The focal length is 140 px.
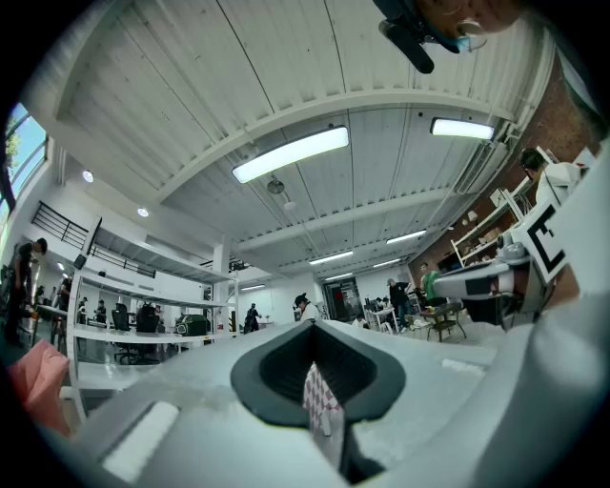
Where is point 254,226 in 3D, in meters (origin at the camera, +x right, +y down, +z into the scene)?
(-1.097, -0.416, 2.684)

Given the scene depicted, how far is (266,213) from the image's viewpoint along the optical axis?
2.415 metres

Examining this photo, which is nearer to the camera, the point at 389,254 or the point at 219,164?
the point at 219,164

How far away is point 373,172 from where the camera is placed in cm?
192.5

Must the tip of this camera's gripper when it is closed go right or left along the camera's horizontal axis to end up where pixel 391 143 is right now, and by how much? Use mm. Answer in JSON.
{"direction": "right", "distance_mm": 1050}

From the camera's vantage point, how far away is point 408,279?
484.0 centimetres

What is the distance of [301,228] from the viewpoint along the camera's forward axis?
2792mm

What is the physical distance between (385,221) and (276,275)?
372.8cm

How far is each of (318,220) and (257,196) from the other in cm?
122.0

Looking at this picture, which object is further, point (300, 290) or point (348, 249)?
point (300, 290)

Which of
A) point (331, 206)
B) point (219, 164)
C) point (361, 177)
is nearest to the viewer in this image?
point (219, 164)

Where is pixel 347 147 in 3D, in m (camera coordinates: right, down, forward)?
(0.458, -1.237, 1.528)

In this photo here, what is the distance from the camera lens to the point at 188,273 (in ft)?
5.383

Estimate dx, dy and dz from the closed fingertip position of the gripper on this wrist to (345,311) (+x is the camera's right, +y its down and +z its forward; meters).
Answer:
(1.285, 2.280, 4.824)

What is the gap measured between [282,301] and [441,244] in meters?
5.837

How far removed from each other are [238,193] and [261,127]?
3.636 feet

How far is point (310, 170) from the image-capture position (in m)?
1.787

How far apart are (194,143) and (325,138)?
139.6 cm

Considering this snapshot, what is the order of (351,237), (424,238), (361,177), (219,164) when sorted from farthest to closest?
(424,238)
(351,237)
(361,177)
(219,164)

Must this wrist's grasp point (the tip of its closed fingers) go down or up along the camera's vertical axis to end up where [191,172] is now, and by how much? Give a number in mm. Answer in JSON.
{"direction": "up", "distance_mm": 896}

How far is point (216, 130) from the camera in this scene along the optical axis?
1.068 meters

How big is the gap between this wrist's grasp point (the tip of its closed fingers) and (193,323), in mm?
1904

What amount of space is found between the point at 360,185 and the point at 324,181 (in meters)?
0.627

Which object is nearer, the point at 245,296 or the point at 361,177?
the point at 361,177

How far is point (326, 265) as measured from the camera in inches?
194.36

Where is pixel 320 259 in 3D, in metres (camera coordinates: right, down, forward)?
(0.278, 0.320, 3.739)

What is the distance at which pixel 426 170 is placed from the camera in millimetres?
1903
